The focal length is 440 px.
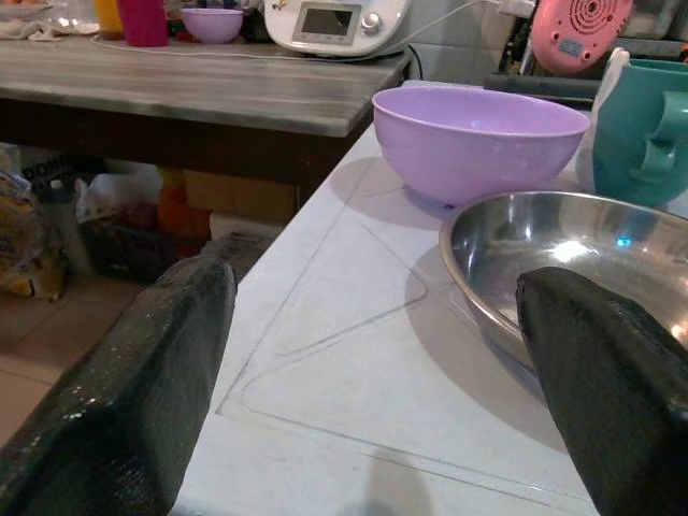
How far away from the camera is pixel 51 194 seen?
1.220 metres

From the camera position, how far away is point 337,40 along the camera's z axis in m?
0.790

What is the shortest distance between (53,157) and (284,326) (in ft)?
4.642

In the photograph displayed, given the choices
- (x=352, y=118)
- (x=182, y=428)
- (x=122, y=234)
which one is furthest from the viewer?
(x=122, y=234)

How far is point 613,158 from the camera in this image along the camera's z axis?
0.954 feet

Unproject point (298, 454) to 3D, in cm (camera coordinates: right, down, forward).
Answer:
(-1.4, 6.6, 14.0)

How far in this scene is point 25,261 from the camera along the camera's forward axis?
1.224 metres

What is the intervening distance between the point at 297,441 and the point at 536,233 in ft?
0.578

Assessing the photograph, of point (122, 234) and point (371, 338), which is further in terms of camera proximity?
point (122, 234)

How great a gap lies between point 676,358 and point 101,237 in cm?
145.0

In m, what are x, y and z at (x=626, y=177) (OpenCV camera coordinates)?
(0.187, -0.048, 0.286)

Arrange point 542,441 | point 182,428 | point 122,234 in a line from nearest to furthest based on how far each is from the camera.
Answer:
point 182,428 < point 542,441 < point 122,234

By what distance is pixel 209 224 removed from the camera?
1183 mm

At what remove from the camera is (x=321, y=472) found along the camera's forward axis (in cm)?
13.5

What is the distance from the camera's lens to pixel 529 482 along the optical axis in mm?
136

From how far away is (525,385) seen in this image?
0.557 ft

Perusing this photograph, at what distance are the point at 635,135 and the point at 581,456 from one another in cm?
26.6

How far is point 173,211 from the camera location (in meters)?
1.199

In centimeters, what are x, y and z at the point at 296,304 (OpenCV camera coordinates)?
(-2.2, 2.6, 20.5)

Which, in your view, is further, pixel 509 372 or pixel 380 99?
pixel 380 99

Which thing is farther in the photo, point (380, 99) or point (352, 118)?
point (352, 118)

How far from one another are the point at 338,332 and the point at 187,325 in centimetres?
12.5

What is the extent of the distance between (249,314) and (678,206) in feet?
1.049
